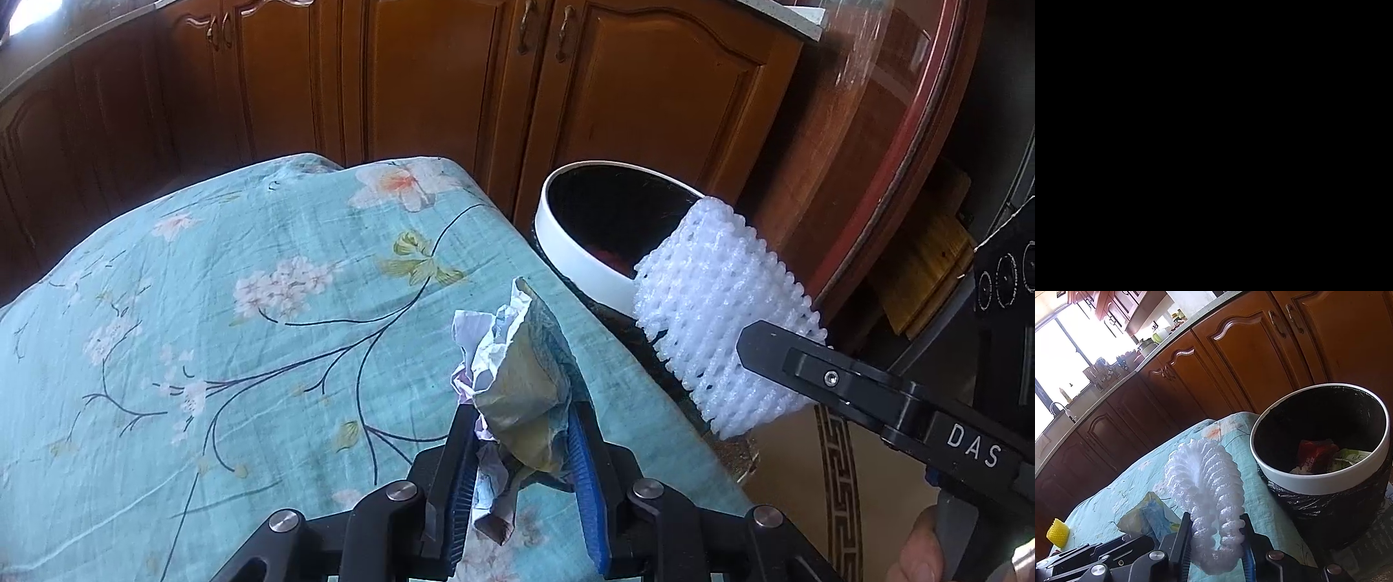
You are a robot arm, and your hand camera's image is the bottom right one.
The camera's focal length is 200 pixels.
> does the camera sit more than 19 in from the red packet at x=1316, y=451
Nope
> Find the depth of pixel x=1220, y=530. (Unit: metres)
Approximately 0.085 m
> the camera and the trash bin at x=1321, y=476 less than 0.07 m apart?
Nope
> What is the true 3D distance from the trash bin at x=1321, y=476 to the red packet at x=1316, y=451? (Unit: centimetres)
Approximately 13.4 cm
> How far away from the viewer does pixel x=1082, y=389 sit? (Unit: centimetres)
Approximately 165.4 cm
